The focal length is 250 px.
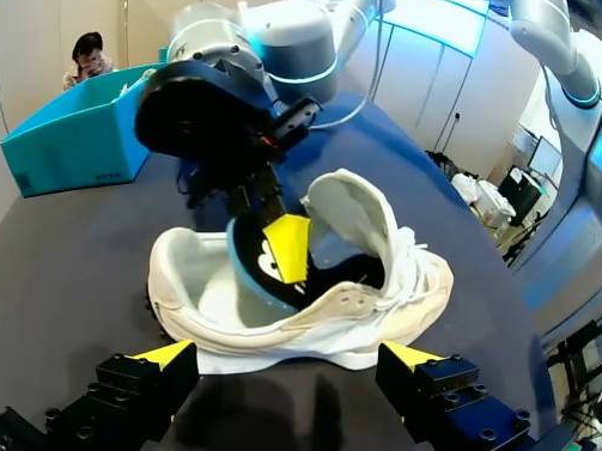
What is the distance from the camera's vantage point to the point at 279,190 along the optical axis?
15.6cm

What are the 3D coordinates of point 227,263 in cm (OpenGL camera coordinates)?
(-5.8, -3.0, -19.4)

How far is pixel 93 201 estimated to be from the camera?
0.297 metres

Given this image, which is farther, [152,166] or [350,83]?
[350,83]

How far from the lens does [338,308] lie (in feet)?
0.450

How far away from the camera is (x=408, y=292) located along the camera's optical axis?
0.183 m

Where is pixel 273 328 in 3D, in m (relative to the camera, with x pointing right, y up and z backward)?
(-0.016, -0.059, -0.137)

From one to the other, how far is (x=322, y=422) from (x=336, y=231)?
161 millimetres

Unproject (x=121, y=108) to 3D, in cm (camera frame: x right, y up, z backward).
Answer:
(-25.0, 17.6, -26.6)

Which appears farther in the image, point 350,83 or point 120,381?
point 350,83

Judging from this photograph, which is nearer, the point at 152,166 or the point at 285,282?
the point at 285,282

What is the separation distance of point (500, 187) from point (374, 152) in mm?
2324

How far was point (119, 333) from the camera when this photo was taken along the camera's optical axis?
0.182m

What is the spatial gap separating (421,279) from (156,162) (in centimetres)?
43.4

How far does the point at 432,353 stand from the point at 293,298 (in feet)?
0.628

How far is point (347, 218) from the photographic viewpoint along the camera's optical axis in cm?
16.6

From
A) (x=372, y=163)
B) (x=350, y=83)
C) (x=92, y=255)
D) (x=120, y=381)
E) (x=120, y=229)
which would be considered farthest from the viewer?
(x=350, y=83)

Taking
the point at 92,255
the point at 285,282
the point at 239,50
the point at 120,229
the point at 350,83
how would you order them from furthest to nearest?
the point at 350,83
the point at 120,229
the point at 92,255
the point at 239,50
the point at 285,282

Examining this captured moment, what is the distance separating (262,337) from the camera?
0.447ft

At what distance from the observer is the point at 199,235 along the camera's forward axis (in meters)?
0.164

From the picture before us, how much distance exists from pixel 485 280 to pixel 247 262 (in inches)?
14.69

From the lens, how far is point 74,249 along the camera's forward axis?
0.761 feet

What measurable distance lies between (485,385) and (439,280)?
161 mm
